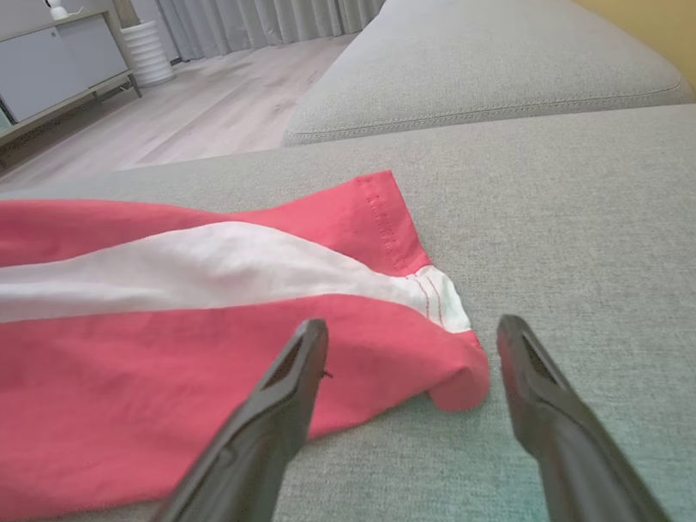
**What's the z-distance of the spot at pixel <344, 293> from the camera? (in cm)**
15.5

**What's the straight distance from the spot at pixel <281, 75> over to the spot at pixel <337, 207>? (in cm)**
264.9

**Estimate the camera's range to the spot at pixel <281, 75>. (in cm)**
261.4

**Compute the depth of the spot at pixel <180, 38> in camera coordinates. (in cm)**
377.9

